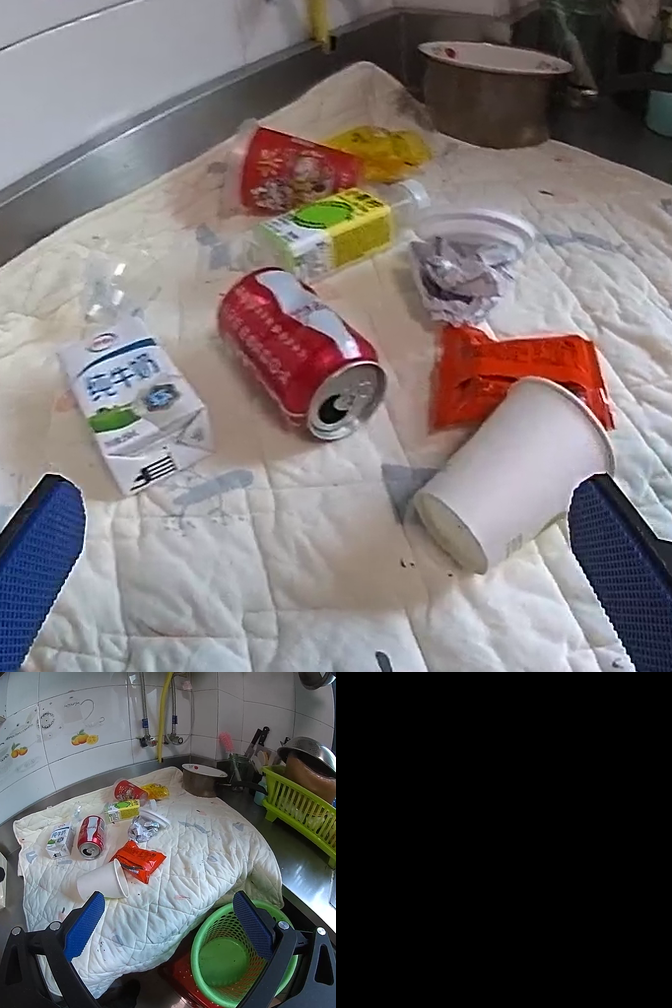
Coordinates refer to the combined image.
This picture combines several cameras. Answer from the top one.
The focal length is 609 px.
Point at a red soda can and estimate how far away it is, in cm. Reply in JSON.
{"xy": [297, 354], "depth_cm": 33.7}
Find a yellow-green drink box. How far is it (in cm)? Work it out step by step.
Pixel: (328, 229)
Endpoints: (330, 196), (357, 259)
Span in the image = √((357 - 330)² + (259 - 196)²) = 69 px
Physical span ≈ 5.7 cm
Depth = focal length × physical span / span in the image = 609 × 5.7 / 69 = 50.3 cm
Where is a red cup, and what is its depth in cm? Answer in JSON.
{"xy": [292, 166], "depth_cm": 52.6}
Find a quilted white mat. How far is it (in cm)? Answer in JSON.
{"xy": [303, 659], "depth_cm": 25.2}
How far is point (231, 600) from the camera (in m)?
0.279
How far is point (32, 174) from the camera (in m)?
0.444
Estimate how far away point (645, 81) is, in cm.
58.3
